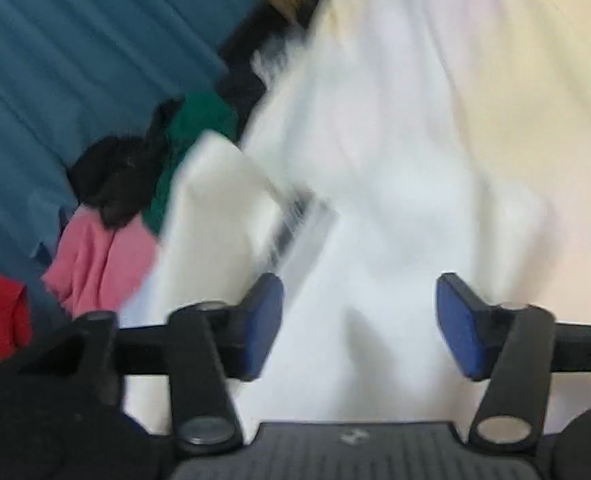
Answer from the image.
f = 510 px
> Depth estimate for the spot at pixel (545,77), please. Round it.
~22 cm
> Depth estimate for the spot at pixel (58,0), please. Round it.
~139 cm
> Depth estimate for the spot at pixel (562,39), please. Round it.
~22 cm
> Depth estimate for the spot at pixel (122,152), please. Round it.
~123 cm
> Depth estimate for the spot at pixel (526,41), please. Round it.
~24 cm
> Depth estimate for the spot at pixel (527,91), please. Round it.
~23 cm
